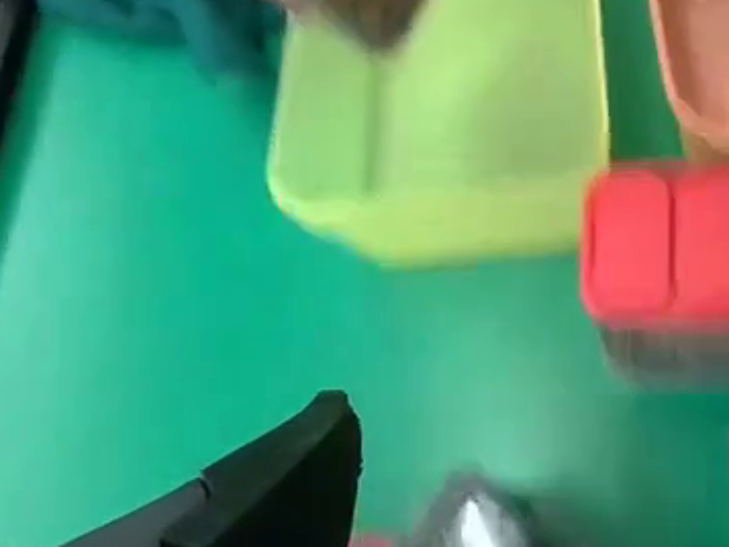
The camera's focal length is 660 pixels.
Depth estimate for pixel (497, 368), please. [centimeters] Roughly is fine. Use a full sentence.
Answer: In camera coordinates, pixel (497, 368) has a depth of 27 cm.
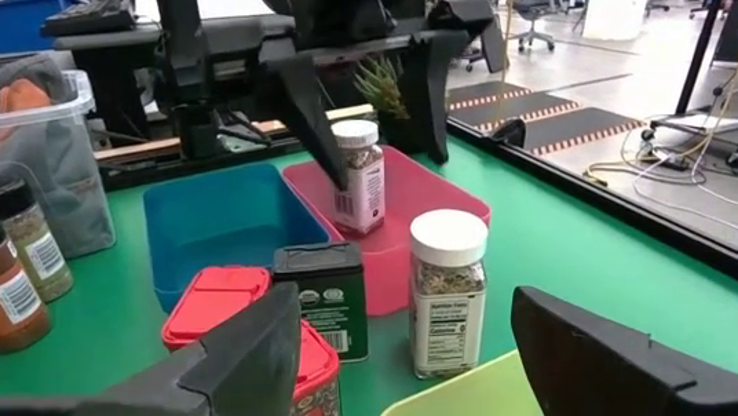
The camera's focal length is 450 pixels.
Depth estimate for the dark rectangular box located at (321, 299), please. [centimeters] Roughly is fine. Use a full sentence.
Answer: In camera coordinates, the dark rectangular box located at (321, 299) has a depth of 28 cm.
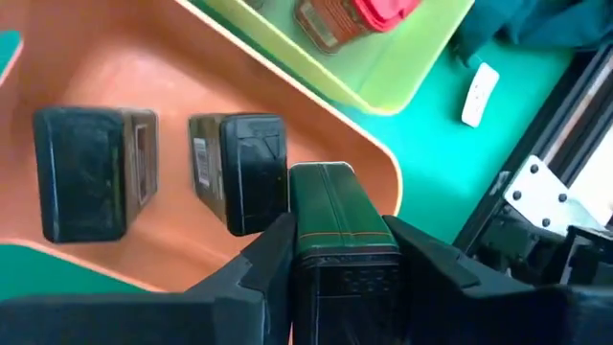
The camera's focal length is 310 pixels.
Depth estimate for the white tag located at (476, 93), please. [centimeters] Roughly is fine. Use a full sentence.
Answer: In camera coordinates, the white tag located at (476, 93) has a depth of 27 cm.
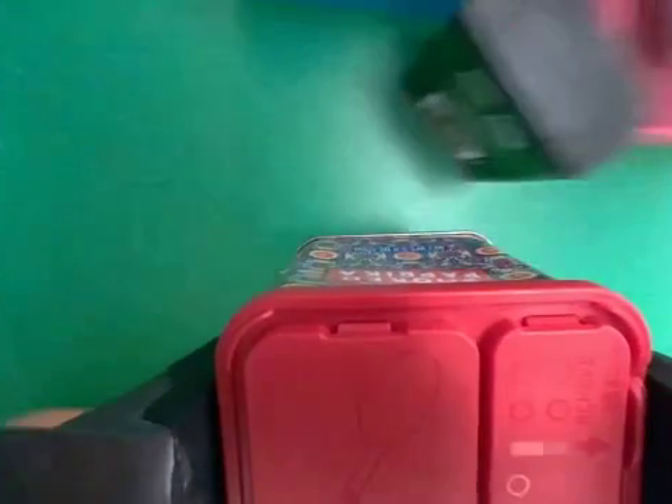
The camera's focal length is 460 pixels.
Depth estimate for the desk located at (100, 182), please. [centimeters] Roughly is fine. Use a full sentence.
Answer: In camera coordinates, the desk located at (100, 182) has a depth of 19 cm.
